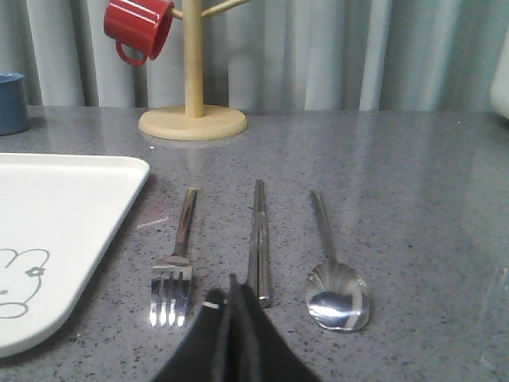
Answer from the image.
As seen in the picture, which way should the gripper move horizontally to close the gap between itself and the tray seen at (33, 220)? Left
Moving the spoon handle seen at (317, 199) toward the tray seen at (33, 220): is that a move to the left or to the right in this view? Left
